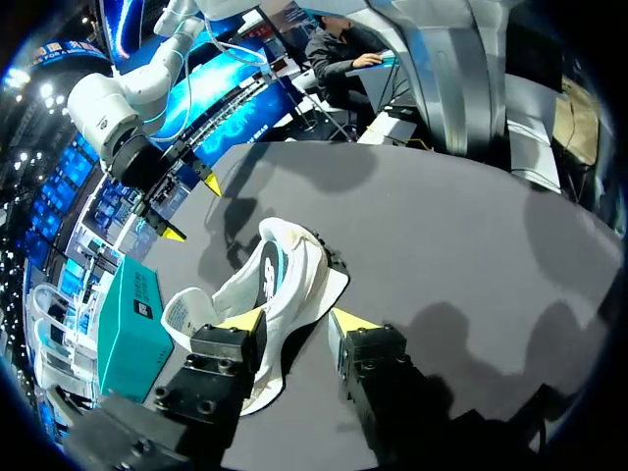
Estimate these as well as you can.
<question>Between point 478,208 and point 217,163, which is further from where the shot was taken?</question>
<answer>point 217,163</answer>
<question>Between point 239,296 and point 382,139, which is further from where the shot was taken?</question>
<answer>point 382,139</answer>
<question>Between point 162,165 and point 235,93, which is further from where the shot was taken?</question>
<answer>point 235,93</answer>
